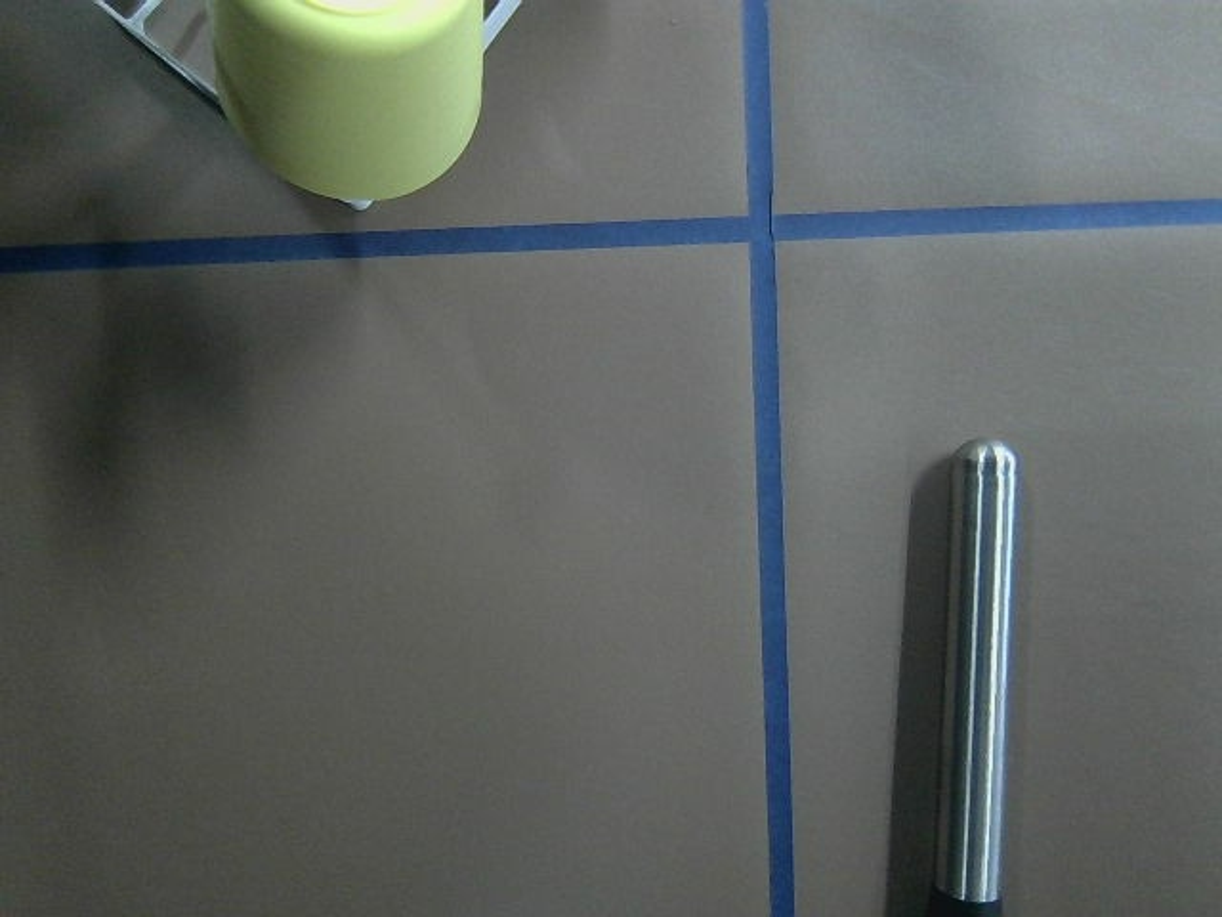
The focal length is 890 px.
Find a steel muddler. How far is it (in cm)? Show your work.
Position in the image: (978, 669)
Endpoints: (945, 678), (1008, 681)
Size in the image = √((1008 - 945)² + (681 - 678)²) = 63 px
Actual size ≈ 2.3 cm
Depth = focal length · actual size / size in the image = 890 · 2.3 / 63 = 32.5 cm
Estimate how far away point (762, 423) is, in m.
0.34
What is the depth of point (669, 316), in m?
0.34
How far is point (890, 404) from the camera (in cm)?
34.4
